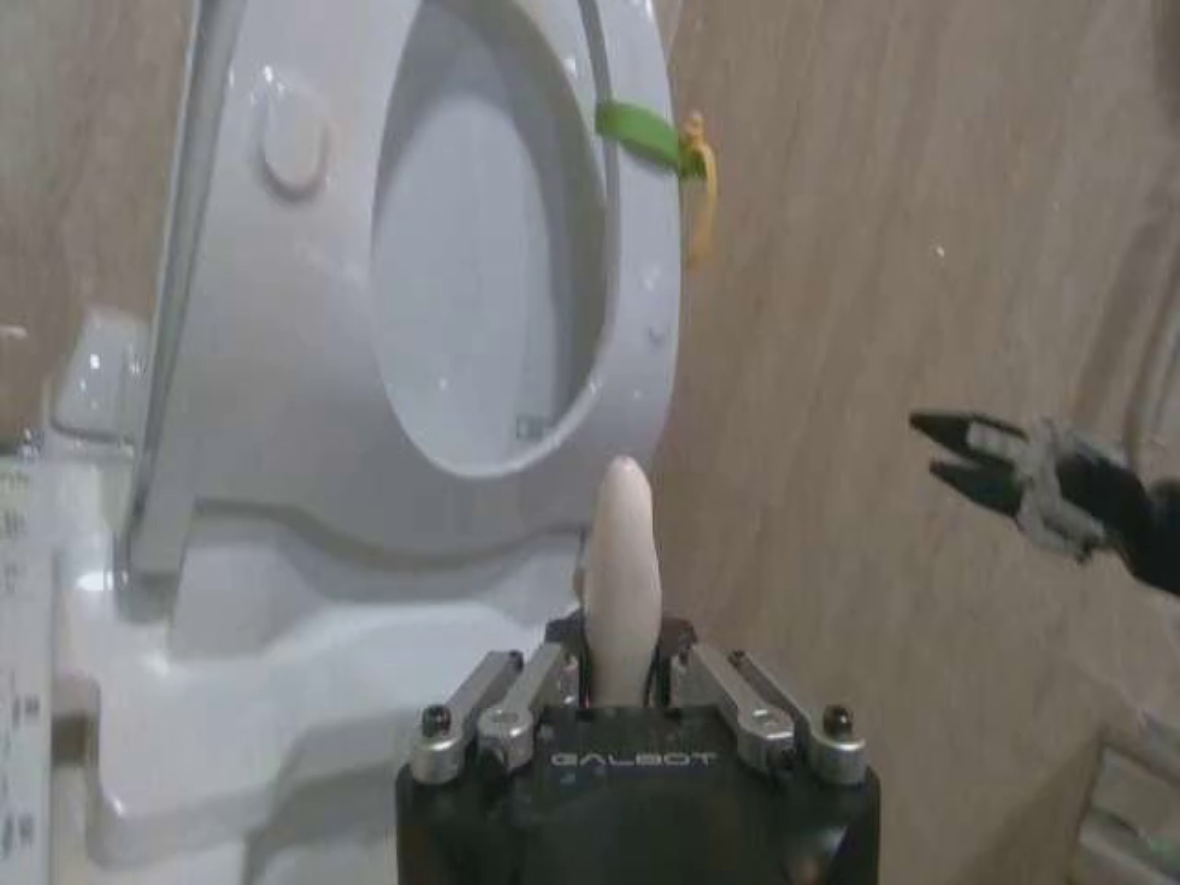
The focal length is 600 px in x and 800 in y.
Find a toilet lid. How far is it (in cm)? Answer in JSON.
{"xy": [415, 327], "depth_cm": 45.9}
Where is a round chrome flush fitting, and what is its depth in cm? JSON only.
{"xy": [292, 137], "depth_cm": 30.2}
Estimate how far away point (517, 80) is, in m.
0.48
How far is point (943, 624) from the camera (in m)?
0.63
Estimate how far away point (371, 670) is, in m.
0.44
